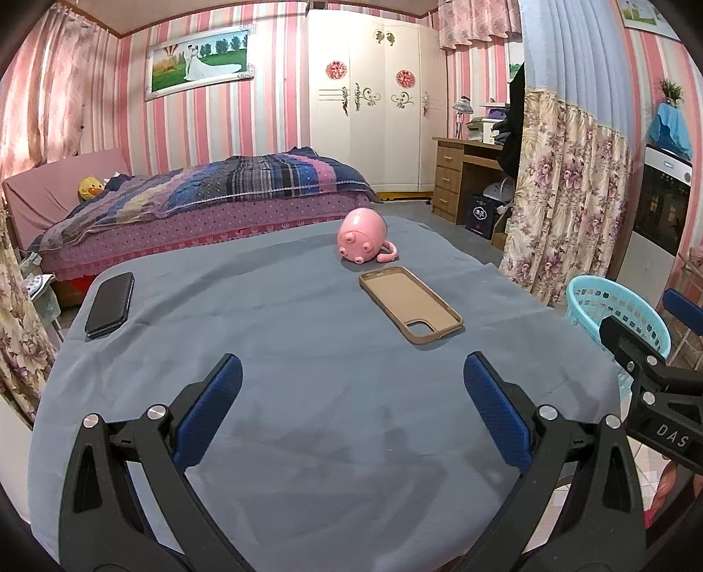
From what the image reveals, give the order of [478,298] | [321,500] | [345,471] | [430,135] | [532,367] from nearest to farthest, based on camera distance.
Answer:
[321,500]
[345,471]
[532,367]
[478,298]
[430,135]

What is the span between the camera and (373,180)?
107.93 inches

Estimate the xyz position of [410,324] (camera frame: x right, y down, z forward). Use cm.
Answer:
(6.9, 5.1, 30.6)

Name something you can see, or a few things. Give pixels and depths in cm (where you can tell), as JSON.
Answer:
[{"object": "pink pig-shaped mug", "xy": [364, 242], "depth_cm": 41.7}, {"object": "tan phone case", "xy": [410, 305], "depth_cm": 33.7}, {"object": "bed", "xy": [210, 194], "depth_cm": 111.8}, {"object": "light blue basket", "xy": [615, 308]}, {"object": "wooden desk", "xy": [462, 176], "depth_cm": 200.7}, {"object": "white wardrobe", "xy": [374, 101], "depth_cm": 232.6}]

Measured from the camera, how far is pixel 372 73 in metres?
2.167

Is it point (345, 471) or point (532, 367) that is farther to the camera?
point (532, 367)

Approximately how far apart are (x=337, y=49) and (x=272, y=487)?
3.003 m

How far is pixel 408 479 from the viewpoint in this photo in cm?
15.3

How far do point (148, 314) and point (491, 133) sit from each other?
2.503 metres

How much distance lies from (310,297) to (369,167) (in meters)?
2.602

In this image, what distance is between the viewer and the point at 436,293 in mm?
360

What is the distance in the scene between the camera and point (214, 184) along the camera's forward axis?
3.782ft

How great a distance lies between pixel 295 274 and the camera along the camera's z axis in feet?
1.331

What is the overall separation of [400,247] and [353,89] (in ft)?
8.224

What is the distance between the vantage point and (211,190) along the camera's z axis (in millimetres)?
1130

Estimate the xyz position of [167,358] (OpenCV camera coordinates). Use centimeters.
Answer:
(-20.6, 8.8, 24.5)

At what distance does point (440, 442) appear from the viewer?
178 mm

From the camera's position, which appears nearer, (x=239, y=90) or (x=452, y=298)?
(x=452, y=298)
